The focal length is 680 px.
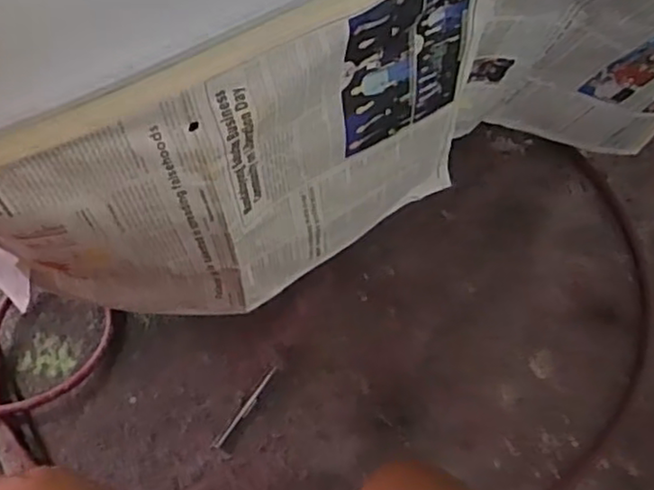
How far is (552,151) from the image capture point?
1003 mm

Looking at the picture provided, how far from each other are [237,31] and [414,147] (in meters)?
0.276

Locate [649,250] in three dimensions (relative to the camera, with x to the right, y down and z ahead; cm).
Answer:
(44.3, 0.8, 93.1)

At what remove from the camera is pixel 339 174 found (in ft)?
2.044

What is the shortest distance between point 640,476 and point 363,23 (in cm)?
66.9

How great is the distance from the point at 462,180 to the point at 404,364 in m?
0.282

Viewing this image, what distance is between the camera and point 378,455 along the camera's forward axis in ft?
2.754

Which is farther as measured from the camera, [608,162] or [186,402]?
[608,162]

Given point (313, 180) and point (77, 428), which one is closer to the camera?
point (313, 180)

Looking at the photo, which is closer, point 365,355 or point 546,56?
point 546,56

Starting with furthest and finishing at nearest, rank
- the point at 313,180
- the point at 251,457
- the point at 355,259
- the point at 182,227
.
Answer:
the point at 355,259 → the point at 251,457 → the point at 313,180 → the point at 182,227

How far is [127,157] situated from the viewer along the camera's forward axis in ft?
1.509

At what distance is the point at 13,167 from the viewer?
0.425 meters

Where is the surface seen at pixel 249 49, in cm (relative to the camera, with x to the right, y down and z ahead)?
(-5.2, -13.1, 45.1)

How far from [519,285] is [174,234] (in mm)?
547

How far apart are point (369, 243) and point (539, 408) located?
307 millimetres

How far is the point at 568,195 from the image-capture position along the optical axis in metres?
0.973

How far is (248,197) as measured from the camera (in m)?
0.557

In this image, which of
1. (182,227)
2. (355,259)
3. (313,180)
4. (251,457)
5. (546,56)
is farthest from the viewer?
(355,259)

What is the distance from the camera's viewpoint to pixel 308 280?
917 mm

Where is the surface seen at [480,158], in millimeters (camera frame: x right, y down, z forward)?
(228, -128, 1005)

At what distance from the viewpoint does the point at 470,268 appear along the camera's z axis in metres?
0.934

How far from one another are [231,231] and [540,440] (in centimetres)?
51.7
